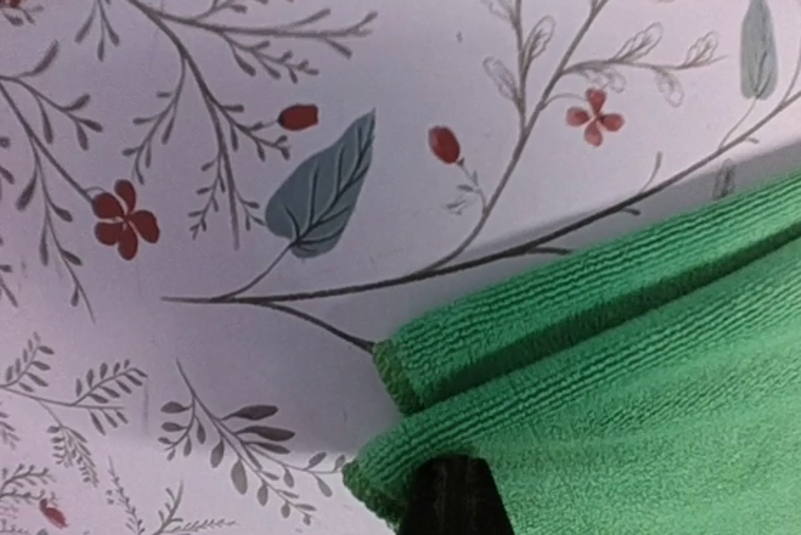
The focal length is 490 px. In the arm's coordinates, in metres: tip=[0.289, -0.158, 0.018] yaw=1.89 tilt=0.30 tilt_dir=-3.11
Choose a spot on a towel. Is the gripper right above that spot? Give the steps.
Towel: pixel (682, 399)
Where the gripper would land: (449, 435)
Gap right in the picture ≈ 0.052 m
Gap up in the picture ≈ 0.012 m
Picture right, in the arm's axes = (cos(yaw), sin(yaw)) = (cos(1.89), sin(1.89)) = (-0.314, 0.949)
Picture up, in the arm's axes = (-sin(yaw), cos(yaw)) = (-0.949, -0.314)
Move = gap right * picture right + gap up * picture up = 0.052 * (-0.314, 0.949) + 0.012 * (-0.949, -0.314) = (-0.028, 0.046) m
Goal = tip + move = (0.289, -0.158) + (-0.028, 0.046) = (0.261, -0.112) m
Distance to move = sqrt((-0.028)^2 + 0.046^2) = 0.054 m
Lined up (within 0.02 m)? 0.054 >= 0.02, so no
